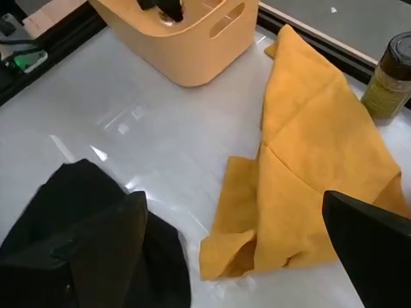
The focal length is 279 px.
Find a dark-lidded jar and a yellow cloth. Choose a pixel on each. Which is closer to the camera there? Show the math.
Dark-lidded jar: pixel (403, 73), depth ≈ 26.0 cm
Yellow cloth: pixel (318, 162), depth ≈ 29.2 cm
Depths: 26.0 < 29.2
Closer: dark-lidded jar
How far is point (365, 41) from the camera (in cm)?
135.9
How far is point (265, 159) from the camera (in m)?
0.299
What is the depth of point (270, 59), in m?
0.417
